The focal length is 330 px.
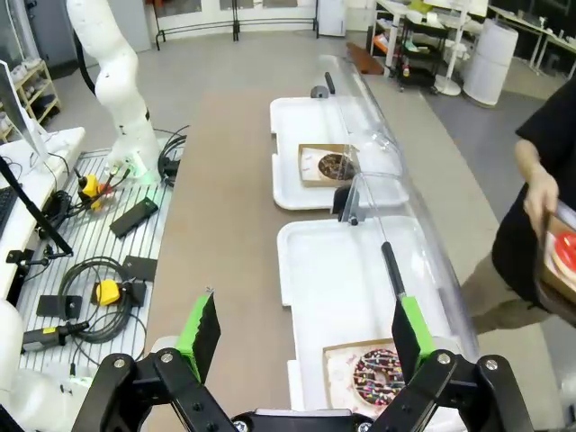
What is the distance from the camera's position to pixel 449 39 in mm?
2606

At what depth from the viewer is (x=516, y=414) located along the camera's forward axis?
61mm

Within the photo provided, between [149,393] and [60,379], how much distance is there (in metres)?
0.585

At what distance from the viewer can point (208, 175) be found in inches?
30.96

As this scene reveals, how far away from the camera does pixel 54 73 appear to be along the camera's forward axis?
3.397 metres

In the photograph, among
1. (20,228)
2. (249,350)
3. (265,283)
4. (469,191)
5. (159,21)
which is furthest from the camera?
(159,21)

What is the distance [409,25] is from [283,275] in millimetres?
2783

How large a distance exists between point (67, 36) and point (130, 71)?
13.107 feet

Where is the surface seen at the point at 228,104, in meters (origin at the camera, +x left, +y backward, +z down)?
(0.190, -0.995, -0.378)

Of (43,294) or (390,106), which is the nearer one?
(43,294)

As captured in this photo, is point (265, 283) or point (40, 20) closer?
point (265, 283)

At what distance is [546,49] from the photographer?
336.4 centimetres

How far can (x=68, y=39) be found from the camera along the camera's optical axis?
3.137m

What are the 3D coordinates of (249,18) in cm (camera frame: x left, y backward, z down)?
(49.2, -368.9, -265.9)

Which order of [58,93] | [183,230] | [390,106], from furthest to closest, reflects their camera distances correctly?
[58,93], [390,106], [183,230]

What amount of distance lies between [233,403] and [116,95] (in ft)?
2.450

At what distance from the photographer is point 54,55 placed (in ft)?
10.621

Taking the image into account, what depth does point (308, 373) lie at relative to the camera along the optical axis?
48.7cm

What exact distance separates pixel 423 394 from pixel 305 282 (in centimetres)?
52.3

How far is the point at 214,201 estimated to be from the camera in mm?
730

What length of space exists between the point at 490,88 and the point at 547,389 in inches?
103.53

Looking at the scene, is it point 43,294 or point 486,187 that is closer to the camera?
point 43,294

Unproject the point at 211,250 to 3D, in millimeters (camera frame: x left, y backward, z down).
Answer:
(154, -647, 55)
